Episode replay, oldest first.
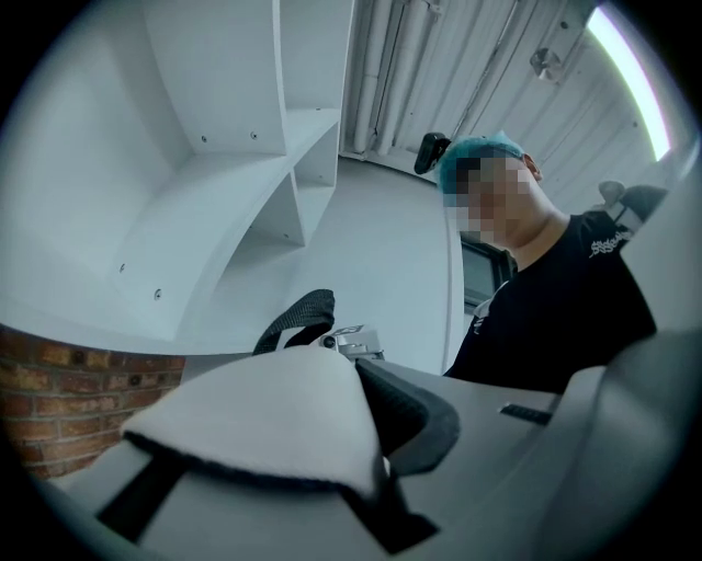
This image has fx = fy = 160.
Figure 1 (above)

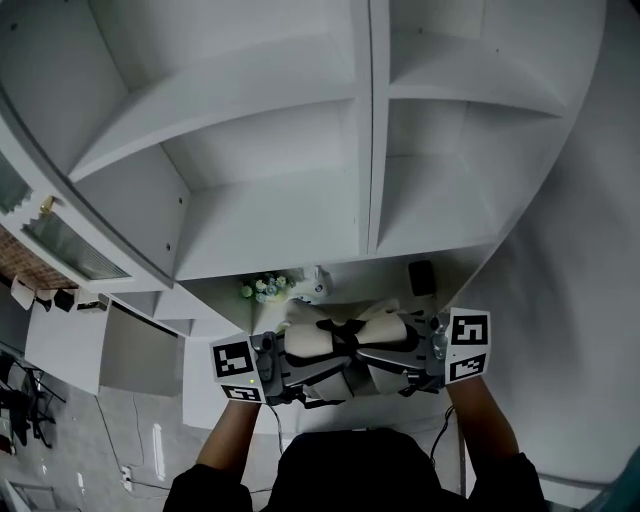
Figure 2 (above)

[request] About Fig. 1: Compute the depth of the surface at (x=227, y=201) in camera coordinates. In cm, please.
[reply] 18.8 centimetres.
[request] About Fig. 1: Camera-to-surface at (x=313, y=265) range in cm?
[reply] 84.6 centimetres.
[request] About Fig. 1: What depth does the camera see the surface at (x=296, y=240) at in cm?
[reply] 47.5 centimetres.
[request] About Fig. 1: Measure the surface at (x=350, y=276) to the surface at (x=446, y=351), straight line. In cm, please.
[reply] 64.3 centimetres.
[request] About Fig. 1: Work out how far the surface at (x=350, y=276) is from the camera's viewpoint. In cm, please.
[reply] 84.9 centimetres.
